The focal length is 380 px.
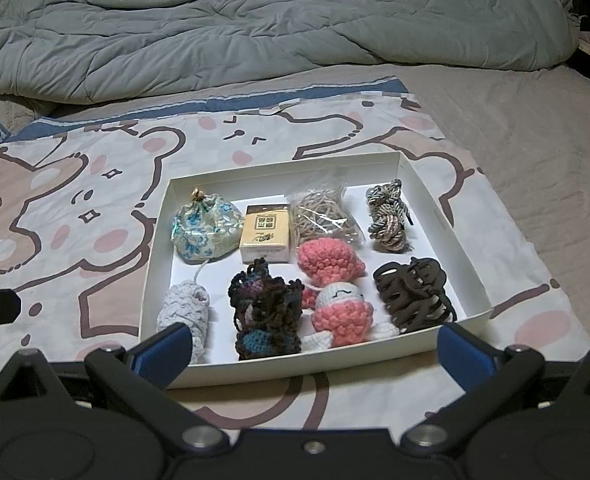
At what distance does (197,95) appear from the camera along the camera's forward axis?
795 mm

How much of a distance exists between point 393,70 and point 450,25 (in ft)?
0.809

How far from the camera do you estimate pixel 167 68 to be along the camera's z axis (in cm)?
79.9

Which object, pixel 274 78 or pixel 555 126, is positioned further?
pixel 274 78

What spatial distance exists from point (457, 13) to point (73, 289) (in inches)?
43.83

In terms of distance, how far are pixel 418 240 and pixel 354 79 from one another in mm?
519

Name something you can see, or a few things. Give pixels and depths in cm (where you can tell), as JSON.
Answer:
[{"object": "white shallow box", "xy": [432, 235], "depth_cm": 43.2}, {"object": "yellow small box", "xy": [264, 234], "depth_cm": 42.8}, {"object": "blue floral pouch", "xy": [203, 232], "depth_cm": 43.5}, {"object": "braided cord", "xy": [388, 218]}, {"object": "rumpled grey duvet", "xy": [258, 22], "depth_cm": 84.3}]

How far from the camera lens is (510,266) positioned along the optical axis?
38.5 centimetres

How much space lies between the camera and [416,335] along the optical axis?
303 millimetres

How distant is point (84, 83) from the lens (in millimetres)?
763

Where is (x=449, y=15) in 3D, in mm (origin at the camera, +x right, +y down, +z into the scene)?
(424, -630, 877)

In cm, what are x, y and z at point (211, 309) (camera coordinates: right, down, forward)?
(-8.7, 7.2, 38.9)

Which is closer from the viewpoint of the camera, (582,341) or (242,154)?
(582,341)

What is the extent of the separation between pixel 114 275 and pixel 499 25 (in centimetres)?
110.1

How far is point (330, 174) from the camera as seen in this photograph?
20.15 inches

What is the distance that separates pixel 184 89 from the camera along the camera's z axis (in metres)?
0.820

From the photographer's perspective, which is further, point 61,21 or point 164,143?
point 61,21

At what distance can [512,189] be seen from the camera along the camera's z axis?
0.530 metres
